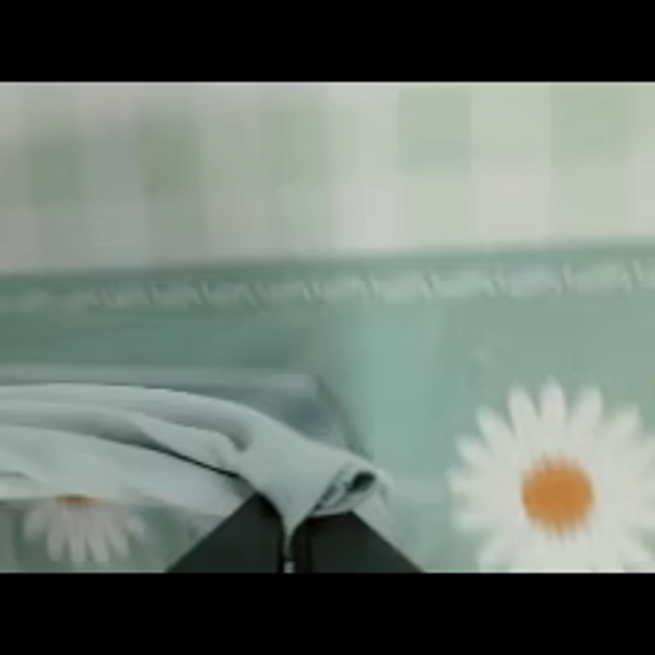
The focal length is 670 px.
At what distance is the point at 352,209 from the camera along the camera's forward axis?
39.3 centimetres

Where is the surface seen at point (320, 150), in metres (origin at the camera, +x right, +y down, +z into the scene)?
(0.021, -0.125, 0.392)

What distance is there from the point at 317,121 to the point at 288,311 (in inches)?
4.42

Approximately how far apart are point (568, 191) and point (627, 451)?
14.6 cm

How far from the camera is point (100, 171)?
0.427 m

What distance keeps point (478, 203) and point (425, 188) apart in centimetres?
3.0

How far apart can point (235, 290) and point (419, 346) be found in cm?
11.8

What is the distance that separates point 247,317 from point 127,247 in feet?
0.300

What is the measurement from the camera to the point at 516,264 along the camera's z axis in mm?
374

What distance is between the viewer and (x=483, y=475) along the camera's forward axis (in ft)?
1.296

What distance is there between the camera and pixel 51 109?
0.427m

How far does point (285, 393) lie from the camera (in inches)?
16.46

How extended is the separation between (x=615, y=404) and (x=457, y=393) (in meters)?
0.084

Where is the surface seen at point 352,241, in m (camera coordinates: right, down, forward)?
(0.040, -0.073, 0.395)

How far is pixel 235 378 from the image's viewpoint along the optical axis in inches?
16.81

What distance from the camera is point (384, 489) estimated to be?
1.349 ft

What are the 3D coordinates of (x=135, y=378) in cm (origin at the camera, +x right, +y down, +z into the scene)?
(-9.8, 0.9, 44.3)

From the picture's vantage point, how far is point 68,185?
1.421 ft
